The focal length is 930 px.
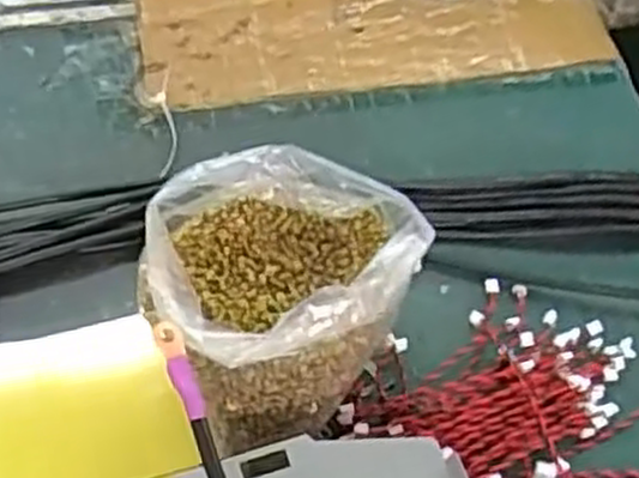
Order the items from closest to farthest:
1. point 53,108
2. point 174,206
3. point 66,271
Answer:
1. point 174,206
2. point 66,271
3. point 53,108

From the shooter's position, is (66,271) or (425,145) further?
(425,145)

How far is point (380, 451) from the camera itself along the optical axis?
0.561m

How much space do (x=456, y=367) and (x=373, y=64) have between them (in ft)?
0.962

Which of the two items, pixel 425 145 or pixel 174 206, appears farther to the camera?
pixel 425 145

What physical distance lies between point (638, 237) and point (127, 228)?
40.1cm

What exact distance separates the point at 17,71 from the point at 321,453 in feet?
1.416

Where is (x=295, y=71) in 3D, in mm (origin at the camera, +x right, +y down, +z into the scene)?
(-22, -141, 824)

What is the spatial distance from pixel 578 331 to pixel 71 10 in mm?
493

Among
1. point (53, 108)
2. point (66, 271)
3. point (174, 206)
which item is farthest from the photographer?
point (53, 108)

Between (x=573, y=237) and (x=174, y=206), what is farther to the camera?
(x=573, y=237)

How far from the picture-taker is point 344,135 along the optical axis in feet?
2.611

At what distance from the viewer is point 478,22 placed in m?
0.855

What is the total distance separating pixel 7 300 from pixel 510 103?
1.481 ft

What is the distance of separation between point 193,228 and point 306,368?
117 millimetres

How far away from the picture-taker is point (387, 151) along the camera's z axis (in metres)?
0.798

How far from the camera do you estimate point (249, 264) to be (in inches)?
24.37

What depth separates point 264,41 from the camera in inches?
32.53

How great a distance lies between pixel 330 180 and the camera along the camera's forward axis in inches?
23.83

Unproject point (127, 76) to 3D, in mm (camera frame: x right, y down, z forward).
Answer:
(-161, -134, 792)

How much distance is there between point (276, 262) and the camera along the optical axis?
62.5cm

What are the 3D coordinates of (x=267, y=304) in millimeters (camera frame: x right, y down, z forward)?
(-34, 44, 613)

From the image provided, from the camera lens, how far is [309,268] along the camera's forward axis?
63.0 cm
